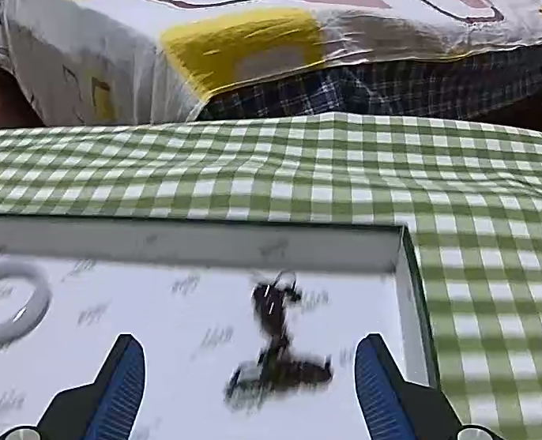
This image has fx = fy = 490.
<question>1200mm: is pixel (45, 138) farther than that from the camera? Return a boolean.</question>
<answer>false</answer>
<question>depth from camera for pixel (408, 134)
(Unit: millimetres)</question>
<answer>Roughly 470mm from the viewpoint.</answer>
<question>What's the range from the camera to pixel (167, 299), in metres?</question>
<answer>0.28m, roughly.</answer>
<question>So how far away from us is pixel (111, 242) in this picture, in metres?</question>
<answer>Roughly 0.30m from the viewpoint.</answer>
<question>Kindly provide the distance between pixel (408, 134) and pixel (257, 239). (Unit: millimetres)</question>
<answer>approx 254mm</answer>
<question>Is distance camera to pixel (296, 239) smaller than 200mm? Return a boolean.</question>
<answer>false</answer>
